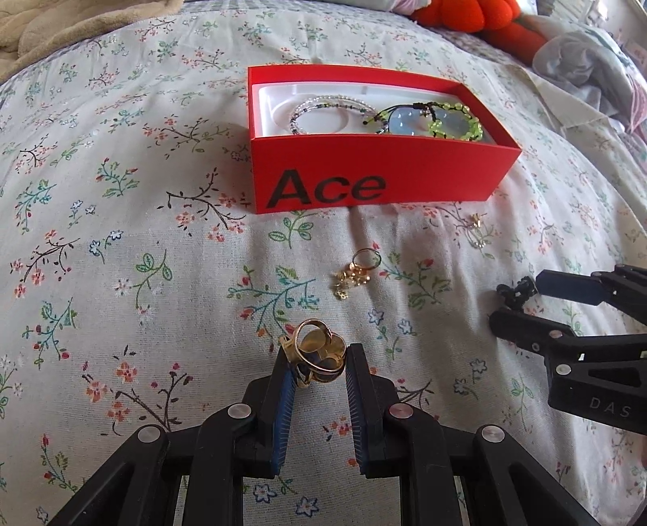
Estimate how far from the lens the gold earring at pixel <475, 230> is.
About 19 centimeters from the camera.
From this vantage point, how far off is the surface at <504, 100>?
Depth: 39 centimeters.
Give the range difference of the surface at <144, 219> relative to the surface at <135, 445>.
I'd say 10 centimeters.
